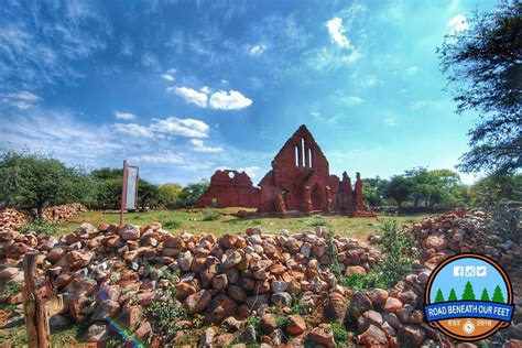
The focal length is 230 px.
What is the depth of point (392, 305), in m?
3.868
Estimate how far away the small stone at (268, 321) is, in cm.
368.9
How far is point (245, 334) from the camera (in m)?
3.539
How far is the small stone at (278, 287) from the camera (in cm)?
443.4
